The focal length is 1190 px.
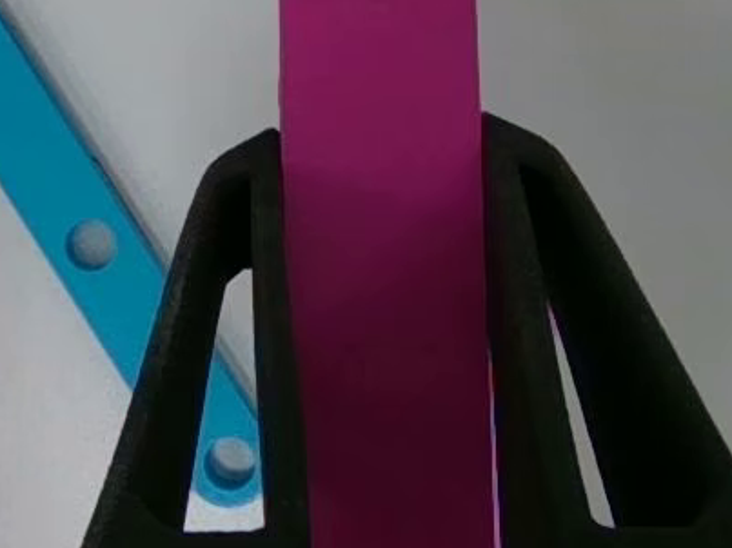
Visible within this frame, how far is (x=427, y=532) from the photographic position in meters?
0.124

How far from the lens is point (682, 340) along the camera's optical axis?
0.234 m

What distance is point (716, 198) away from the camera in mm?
234

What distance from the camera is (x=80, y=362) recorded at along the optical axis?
236 millimetres

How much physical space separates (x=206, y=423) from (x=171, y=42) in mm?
76

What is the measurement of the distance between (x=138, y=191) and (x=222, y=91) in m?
0.026

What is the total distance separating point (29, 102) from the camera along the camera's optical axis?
22.7 cm

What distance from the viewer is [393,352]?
4.83 inches

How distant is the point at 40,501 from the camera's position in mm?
236

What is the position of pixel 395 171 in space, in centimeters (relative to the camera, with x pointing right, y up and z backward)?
(0.3, 1.1, -12.2)

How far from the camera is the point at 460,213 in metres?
0.122

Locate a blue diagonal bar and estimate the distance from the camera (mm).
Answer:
(60, 187), 227 mm

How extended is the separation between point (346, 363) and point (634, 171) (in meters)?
0.128

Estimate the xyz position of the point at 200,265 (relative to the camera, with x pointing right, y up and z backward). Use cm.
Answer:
(-1.6, 0.1, -11.4)
